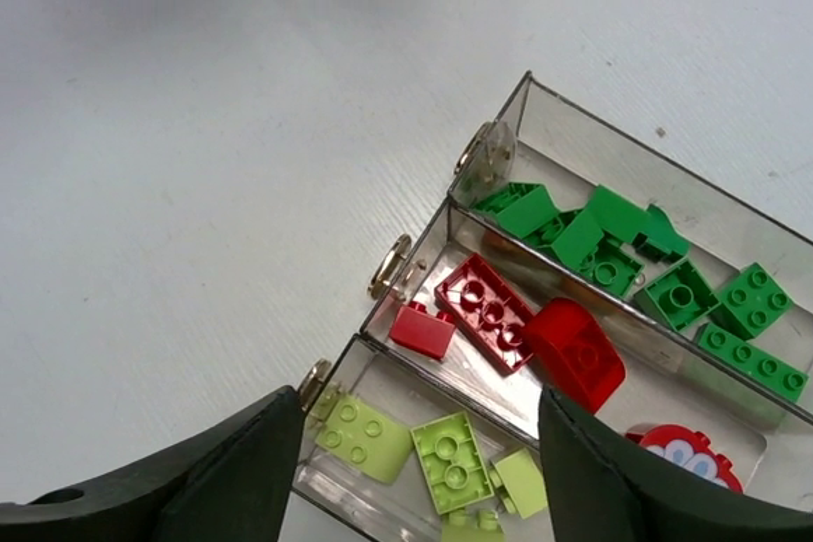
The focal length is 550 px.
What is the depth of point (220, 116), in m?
0.344
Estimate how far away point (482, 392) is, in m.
0.319
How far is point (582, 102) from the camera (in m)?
0.343
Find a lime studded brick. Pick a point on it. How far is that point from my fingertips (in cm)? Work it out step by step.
Where the fingertips would meet: pixel (419, 401), depth ≈ 14.9 cm
Lime studded brick: pixel (452, 465), depth ≈ 29.0 cm
Ahead = object depth - fingertip depth = 29.0 - 14.9 = 14.1 cm
Right of the fingertips ≈ 1.2 cm
Down from the fingertips ≈ 5.0 cm
Distance = sqrt(ahead^2 + right^2 + down^2) = sqrt(14.1^2 + 1.2^2 + 5.0^2) = 15.0 cm
